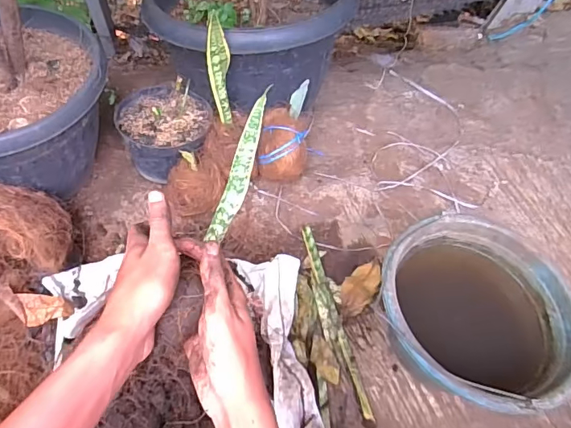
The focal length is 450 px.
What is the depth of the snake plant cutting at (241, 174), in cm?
48.4
